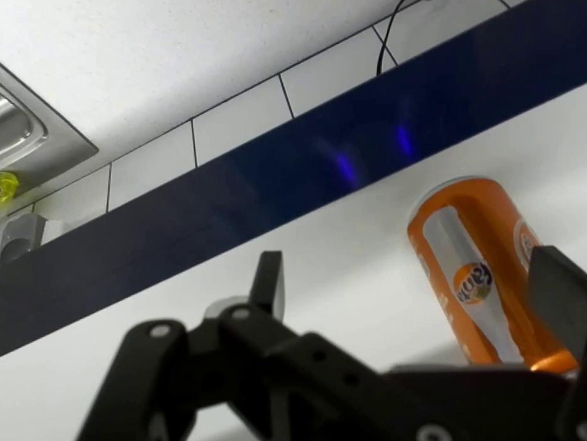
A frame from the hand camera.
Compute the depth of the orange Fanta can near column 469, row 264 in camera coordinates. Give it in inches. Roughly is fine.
9 inches
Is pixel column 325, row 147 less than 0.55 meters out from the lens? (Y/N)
Y
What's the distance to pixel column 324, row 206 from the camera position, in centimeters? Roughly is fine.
23 centimeters
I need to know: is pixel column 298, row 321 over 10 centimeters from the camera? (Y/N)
Y
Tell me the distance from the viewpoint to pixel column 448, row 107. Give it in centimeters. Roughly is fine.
23 centimeters
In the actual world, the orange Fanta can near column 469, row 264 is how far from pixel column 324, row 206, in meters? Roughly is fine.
0.08 meters
